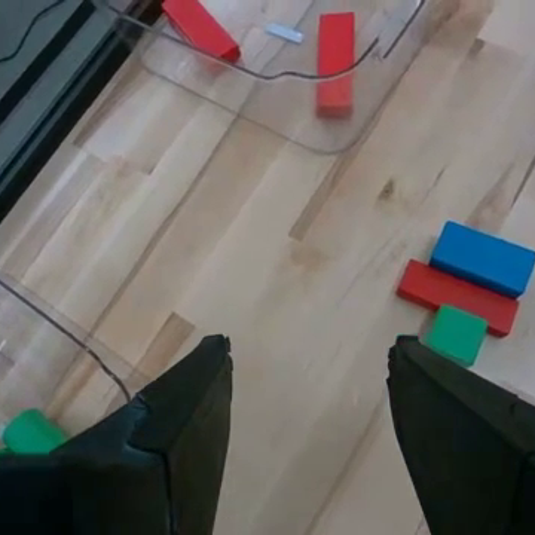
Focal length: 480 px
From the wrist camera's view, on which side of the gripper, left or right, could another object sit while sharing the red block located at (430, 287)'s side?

right

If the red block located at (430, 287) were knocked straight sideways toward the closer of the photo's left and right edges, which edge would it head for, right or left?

right

